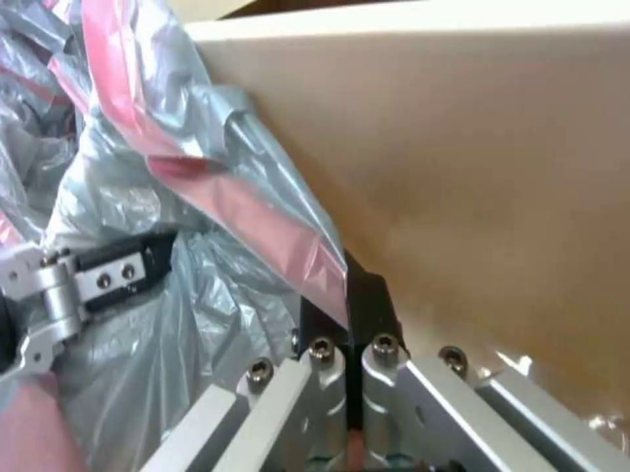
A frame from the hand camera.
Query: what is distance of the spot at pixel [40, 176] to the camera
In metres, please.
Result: 0.633 metres
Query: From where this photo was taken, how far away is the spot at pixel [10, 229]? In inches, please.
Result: 21.3 inches
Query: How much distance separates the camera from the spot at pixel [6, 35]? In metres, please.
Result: 0.787 metres
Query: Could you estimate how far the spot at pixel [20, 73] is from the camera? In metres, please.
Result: 0.710 metres
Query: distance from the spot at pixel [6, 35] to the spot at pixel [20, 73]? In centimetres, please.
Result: 16.5 centimetres
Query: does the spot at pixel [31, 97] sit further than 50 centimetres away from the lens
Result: yes
